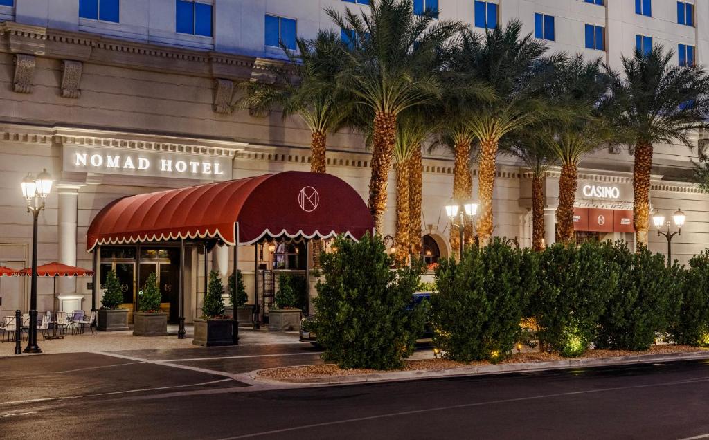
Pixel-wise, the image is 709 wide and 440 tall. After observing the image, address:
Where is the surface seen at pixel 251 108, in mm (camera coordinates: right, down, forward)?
(-4193, -4532, 35406)

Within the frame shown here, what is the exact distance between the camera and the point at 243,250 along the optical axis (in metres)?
35.5

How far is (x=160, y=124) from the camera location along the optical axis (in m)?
33.4

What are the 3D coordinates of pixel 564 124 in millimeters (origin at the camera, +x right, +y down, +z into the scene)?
(8713, -3976, 36000)

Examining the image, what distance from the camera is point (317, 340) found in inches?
769

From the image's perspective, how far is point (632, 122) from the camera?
4025 centimetres

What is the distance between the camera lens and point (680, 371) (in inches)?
784

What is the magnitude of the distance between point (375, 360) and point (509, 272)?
420 cm

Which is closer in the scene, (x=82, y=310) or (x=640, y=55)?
(x=82, y=310)

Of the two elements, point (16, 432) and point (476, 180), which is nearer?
point (16, 432)

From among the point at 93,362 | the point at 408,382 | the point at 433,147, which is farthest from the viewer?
the point at 433,147

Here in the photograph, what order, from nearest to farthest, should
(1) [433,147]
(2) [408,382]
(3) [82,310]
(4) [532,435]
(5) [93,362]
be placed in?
1. (4) [532,435]
2. (2) [408,382]
3. (5) [93,362]
4. (3) [82,310]
5. (1) [433,147]

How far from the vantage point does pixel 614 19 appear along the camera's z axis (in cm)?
4569

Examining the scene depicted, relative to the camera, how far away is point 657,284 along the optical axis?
78.0ft

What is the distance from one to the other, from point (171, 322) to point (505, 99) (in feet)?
53.2

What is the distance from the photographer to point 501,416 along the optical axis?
43.9 feet

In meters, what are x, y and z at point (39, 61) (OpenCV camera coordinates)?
(-11.32, -5.69, 31.22)

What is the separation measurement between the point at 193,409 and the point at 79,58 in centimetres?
2075

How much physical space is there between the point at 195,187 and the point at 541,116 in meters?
14.0

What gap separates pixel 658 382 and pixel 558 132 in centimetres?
2131

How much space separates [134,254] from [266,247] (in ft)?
17.8

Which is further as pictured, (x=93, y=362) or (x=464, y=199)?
(x=464, y=199)

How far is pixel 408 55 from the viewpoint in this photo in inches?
1192
